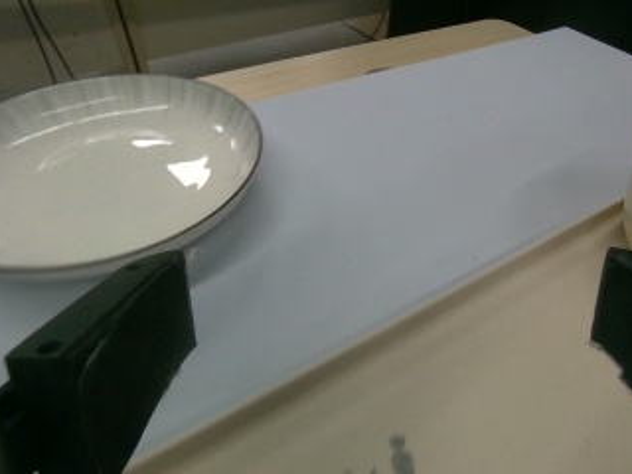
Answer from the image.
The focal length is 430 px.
<question>Find the plate and give the pixel. If something is missing from the image, reply absent.</question>
<answer>x=79, y=172</answer>
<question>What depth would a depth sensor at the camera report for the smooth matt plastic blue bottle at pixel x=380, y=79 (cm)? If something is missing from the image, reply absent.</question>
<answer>absent</answer>
<question>Find the distance between the surface at x=508, y=172 and the camera. Report lengths in cm.</question>
<answer>29 cm</answer>
<question>Locate the sheet with one point. If something is missing from the image, reply absent.</question>
<answer>x=425, y=188</answer>
